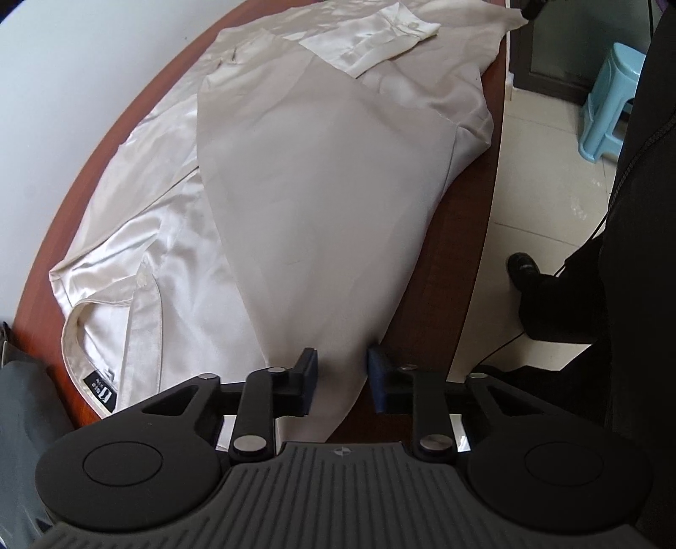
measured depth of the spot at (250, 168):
23.5 cm
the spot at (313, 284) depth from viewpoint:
18.2 cm
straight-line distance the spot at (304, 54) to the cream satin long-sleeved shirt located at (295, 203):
22.2 cm
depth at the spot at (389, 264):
17.5 cm
